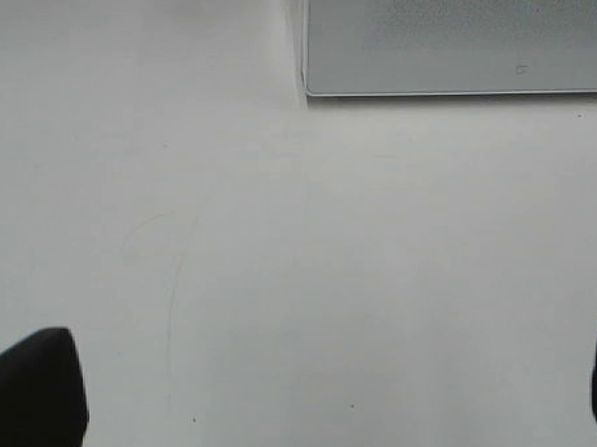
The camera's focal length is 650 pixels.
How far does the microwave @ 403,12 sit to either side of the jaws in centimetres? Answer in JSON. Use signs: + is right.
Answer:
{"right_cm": 5.3}
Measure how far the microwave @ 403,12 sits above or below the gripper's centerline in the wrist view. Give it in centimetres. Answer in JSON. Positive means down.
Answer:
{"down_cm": -4.2}
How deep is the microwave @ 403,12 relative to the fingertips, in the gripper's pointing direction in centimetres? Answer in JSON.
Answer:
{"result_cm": 41.2}
